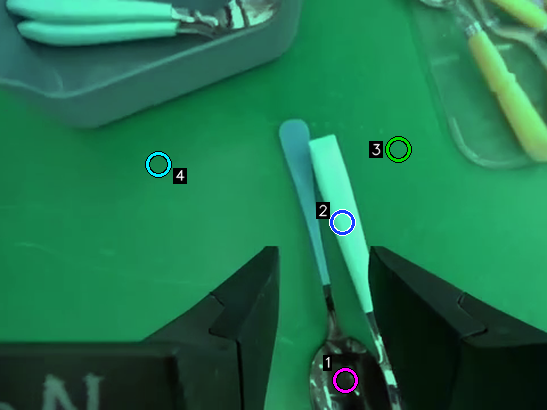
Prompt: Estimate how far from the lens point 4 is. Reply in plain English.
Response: Its depth is about 25.7 cm.

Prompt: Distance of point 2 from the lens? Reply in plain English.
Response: It's about 22.4 cm away.

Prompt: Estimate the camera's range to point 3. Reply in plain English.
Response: Maybe 24.7 cm.

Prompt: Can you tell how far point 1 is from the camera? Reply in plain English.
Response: Maybe 19.9 cm.

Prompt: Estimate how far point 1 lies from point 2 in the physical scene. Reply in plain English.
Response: Close to 8.8 cm.

